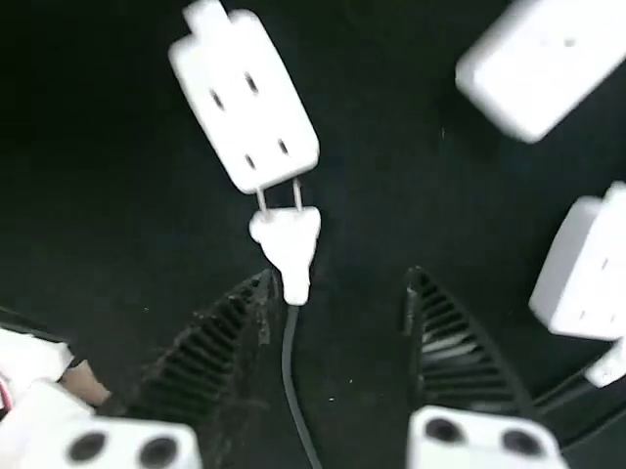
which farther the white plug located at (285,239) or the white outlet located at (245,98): white plug
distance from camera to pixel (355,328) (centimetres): 19
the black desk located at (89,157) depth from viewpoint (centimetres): 16
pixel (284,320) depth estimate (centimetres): 19
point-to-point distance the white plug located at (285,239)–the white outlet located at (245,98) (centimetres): 5
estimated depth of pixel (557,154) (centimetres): 16
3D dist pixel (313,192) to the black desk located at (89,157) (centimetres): 8
